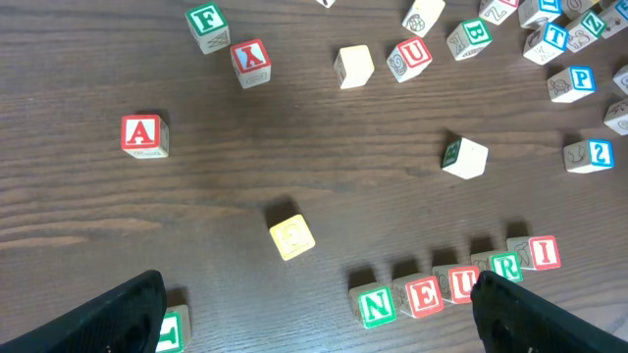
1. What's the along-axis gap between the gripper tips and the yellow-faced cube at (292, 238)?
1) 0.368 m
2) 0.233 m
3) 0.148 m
3)
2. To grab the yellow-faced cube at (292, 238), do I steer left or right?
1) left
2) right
1)
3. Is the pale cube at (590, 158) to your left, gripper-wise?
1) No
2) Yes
1)
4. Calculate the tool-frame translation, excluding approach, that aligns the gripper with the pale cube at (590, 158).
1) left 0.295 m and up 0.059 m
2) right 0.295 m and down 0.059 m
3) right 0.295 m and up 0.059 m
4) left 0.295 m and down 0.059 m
2)
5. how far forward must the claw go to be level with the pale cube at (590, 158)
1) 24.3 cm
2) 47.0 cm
1)
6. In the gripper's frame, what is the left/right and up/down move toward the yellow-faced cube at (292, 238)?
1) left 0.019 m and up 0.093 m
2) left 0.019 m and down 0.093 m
2)
